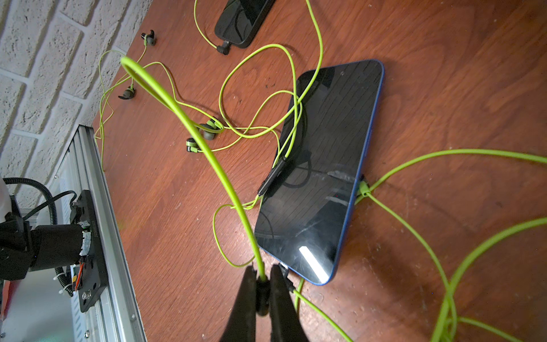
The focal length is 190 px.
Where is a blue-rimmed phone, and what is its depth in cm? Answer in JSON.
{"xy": [320, 165], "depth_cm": 13.7}
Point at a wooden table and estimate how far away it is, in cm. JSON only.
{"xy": [444, 88], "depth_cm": 11.8}
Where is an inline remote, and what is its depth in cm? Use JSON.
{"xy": [270, 181], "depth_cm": 15.2}
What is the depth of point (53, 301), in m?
0.368
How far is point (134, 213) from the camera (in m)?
0.283
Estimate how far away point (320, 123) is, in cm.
14.3
